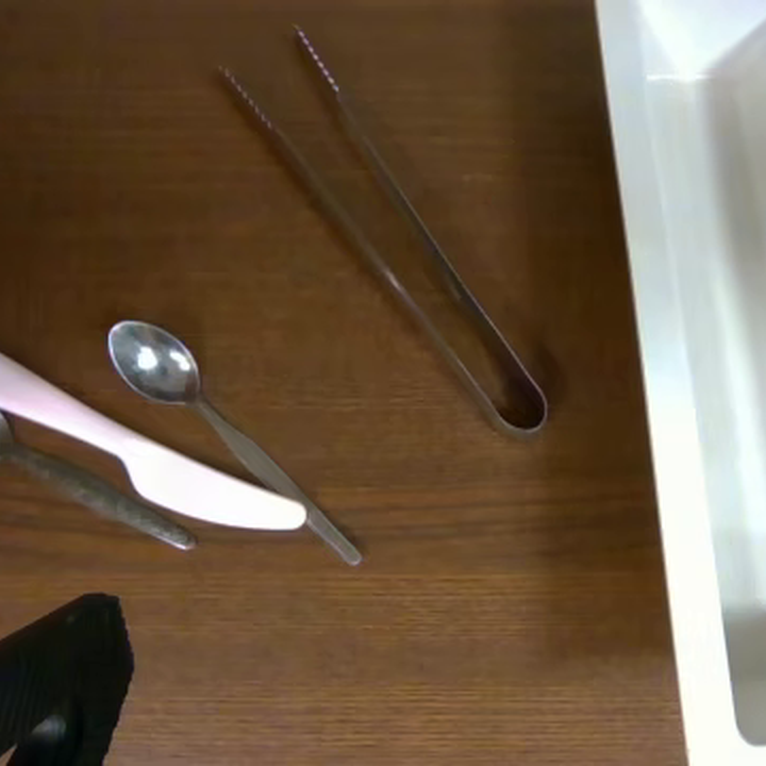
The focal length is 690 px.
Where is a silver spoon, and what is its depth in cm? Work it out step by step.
Position in the image: (152, 358)
Edge pixels: (115, 324), (356, 565)
Size in the image = sqrt((356 - 115)^2 + (565 - 324)^2) = 341 px
Physical size ≈ 14.0 cm
Depth = focal length * physical size / size in the image = 690 * 14.0 / 341 = 28.3 cm
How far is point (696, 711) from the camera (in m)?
0.23
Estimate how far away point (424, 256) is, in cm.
31.5
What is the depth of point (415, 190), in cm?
32.3
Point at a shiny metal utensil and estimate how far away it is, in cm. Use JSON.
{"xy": [522, 422], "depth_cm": 29.9}
